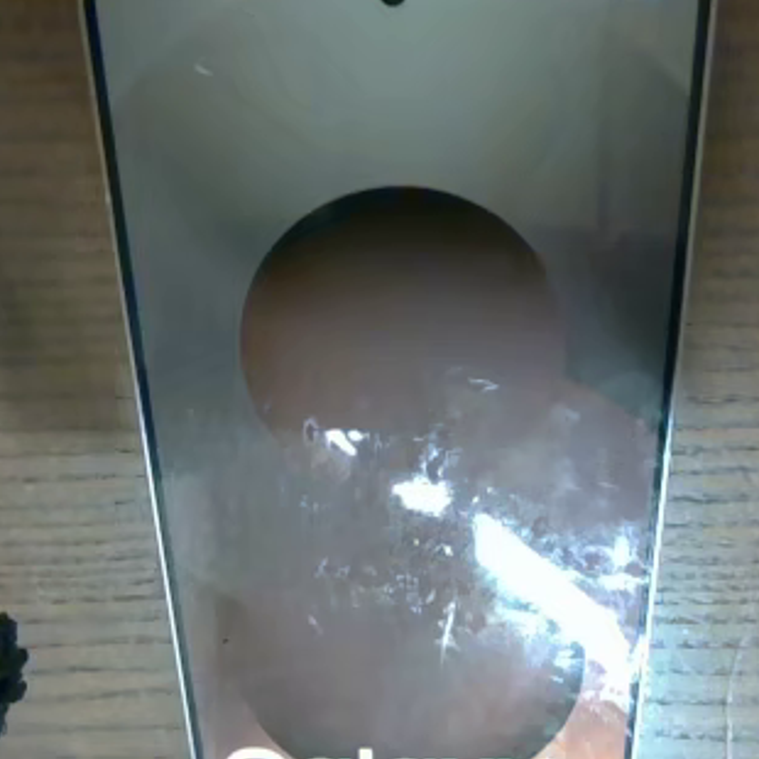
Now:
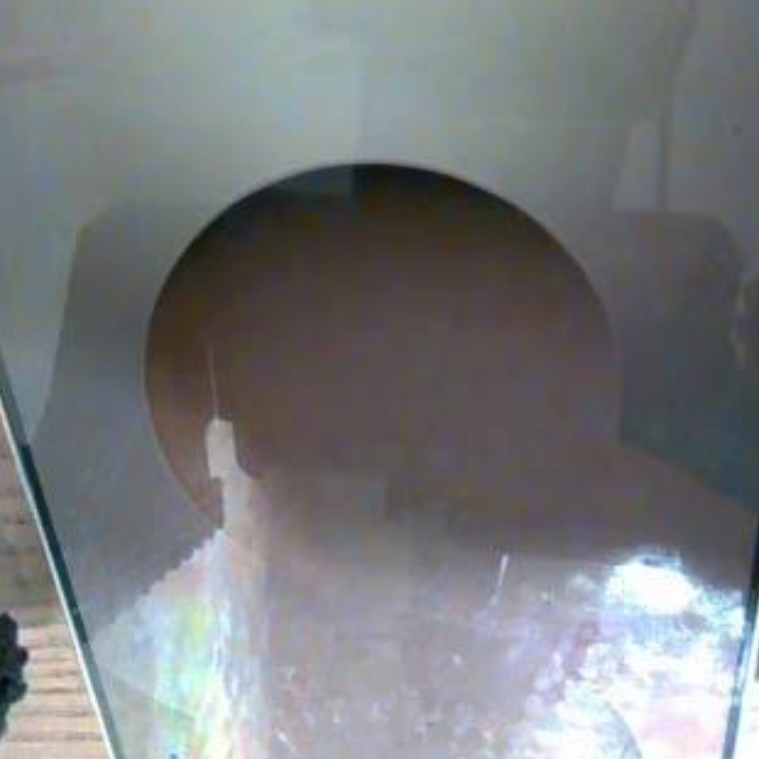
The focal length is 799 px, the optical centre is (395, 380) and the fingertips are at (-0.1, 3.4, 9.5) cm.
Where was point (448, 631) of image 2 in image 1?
[443, 526]
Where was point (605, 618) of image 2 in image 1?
[553, 513]
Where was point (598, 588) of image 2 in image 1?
[549, 487]
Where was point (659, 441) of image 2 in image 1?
[589, 379]
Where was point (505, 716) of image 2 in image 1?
[481, 596]
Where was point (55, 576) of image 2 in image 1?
[149, 494]
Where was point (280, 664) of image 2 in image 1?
[316, 557]
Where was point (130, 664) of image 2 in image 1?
[202, 561]
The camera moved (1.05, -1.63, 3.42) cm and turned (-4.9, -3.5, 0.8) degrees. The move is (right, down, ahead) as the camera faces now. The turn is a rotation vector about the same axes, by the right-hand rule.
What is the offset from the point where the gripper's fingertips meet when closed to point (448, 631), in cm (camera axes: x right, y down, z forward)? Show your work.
Match in image 1: (443, 526)
Lens distortion: small
Corrected for the turn = (443, 526) rotated by (4.9, 3.5, -0.8) degrees = (493, 456)
Shift in y = 456 - 631 = -175 px
Pixels from centre = 456 - 380 = 76 px
Depth = (focal length × move down - pixels from centre × move ahead) / shift = (799 × (-1.63) - 76 × 3.42) / (-175) = (-1302.37 - 259.92) / (-175) = -1562.29 / (-175) = 8.9 cm
Right of the camera = (x - centre x) × depth / focal length = (448 - 395) × 8.9 / 799 = 0.6 cm
Down from the camera = (y - centre y) × depth / focal length = (631 - 380) × 8.9 / 799 = 2.8 cm
From the fingertips = (right, down, depth) - fingertips = (0.6, 2.8, 8.9) - (-0.1, 3.4, 9.5) = (0.7, -0.6, -0.6) cm
Between the fingers? yes
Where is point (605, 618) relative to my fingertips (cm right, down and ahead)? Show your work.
Match in image 1: (553, 513)
Lens distortion: small
Corrected for the turn = (553, 513) rotated by (4.9, 3.5, -0.8) degrees = (604, 442)
Shift in y = 442 - 618 = -176 px
Pixels from centre = 442 - 380 = 62 px
Depth = (focal length × move down - pixels from centre × move ahead) / shift = (799 × (-1.63) - 62 × 3.42) / (-176) = (-1302.37 - 212.04) / (-176) = -1514.41 / (-176) = 8.6 cm
Right of the camera = (x - centre x) × depth / focal length = (605 - 395) × 8.6 / 799 = 2.3 cm
Down from the camera = (y - centre y) × depth / focal length = (618 - 380) × 8.6 / 799 = 2.6 cm
From the fingertips = (right, down, depth) - fingertips = (2.3, 2.6, 8.6) - (-0.1, 3.4, 9.5) = (2.4, -0.8, -0.9) cm
Between the fingers? maybe
